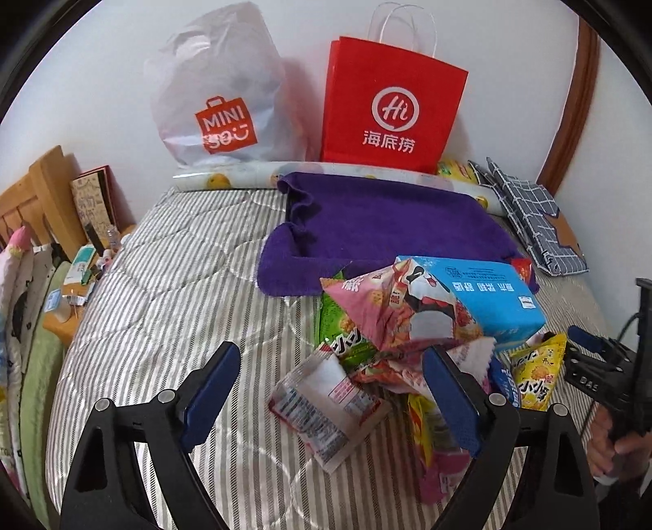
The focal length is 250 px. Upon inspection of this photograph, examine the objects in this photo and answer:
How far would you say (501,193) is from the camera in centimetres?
42.9

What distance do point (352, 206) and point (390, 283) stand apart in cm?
24.6

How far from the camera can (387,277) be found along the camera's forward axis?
14.9 cm

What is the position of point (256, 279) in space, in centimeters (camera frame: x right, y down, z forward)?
(-7.6, 0.2, 25.1)

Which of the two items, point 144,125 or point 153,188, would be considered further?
point 153,188

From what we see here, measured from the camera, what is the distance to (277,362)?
0.628 feet

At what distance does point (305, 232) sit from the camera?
27.1 cm

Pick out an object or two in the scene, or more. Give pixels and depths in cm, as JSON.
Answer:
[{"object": "white packet", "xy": [326, 408], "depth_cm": 15.0}, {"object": "striped bed", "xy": [170, 293], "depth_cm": 22.1}]

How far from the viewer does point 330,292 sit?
0.159 metres

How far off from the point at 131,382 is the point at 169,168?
0.534 m

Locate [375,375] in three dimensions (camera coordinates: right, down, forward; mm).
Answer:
(32, 70, 167)

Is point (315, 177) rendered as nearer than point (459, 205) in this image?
Yes

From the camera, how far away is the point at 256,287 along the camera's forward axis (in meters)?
0.243

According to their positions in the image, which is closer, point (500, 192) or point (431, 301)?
point (431, 301)

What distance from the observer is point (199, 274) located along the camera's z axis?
24.5 centimetres

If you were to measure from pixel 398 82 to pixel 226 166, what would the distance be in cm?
31.6

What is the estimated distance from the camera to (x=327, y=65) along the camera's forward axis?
35.9cm

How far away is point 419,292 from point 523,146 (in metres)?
0.708
